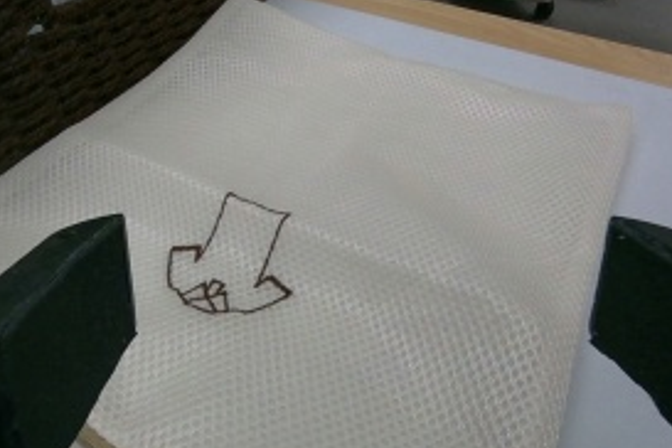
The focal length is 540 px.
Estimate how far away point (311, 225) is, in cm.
26.1
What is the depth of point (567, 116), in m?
0.32
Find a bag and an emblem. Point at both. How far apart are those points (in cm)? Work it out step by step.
Bag: pixel (385, 156), depth: about 29.9 cm
Emblem: pixel (230, 262), depth: about 24.6 cm
Difference across the image: about 9.5 cm
Depth difference = 29.9 - 24.6 = 5.3 cm
Straight-line distance = sqrt(difference across the image^2 + depth difference^2) = sqrt(9.5^2 + 5.3^2) = 10.9 cm
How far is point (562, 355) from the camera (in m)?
0.21
